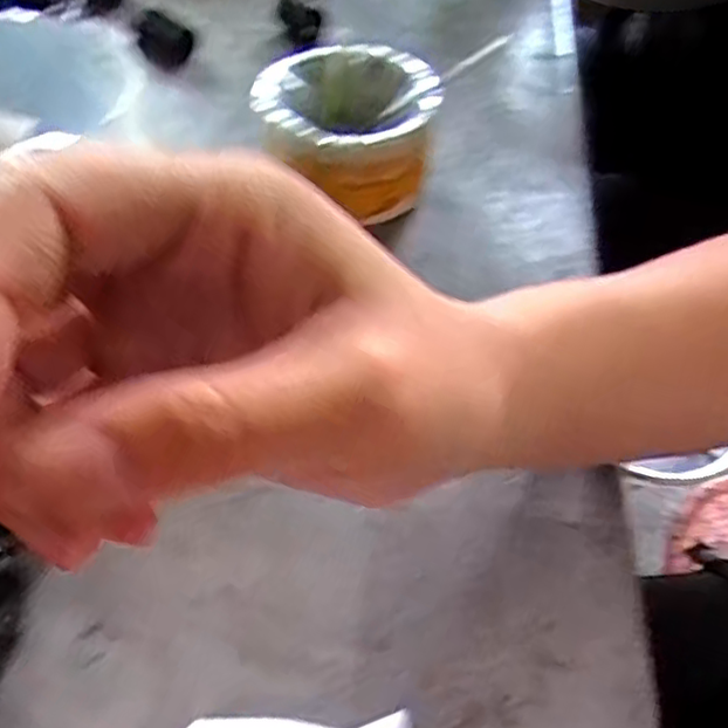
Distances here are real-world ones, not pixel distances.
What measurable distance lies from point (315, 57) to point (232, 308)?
0.280m

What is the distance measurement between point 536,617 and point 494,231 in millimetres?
194

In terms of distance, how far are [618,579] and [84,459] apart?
0.207 metres

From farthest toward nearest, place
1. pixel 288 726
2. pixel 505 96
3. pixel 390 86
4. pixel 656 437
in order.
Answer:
pixel 505 96 → pixel 390 86 → pixel 656 437 → pixel 288 726

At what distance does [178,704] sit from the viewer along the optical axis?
0.233m

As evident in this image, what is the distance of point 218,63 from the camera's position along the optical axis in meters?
0.454

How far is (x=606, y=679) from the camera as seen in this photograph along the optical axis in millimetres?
238

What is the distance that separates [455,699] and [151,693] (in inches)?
3.80

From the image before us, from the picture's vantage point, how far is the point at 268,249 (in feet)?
0.442

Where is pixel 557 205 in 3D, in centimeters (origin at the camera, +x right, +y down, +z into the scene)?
(9.7, -7.9, 36.8)

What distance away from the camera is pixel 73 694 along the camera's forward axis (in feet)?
0.756

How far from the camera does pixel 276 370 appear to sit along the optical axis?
0.405 ft

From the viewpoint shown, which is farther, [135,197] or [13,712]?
[13,712]

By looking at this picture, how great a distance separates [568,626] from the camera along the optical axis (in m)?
0.249

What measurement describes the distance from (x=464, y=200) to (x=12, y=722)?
11.51 inches

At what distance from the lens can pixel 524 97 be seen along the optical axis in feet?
1.456

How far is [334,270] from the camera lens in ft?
0.452

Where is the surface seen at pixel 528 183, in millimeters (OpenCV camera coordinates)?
(87, -95, 388)

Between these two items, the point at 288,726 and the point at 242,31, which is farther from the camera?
the point at 242,31

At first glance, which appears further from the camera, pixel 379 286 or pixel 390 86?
pixel 390 86

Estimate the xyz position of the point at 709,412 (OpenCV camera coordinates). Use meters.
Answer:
(0.122, 0.017, 0.260)

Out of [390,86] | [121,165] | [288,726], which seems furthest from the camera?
[390,86]

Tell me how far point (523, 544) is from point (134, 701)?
0.141m
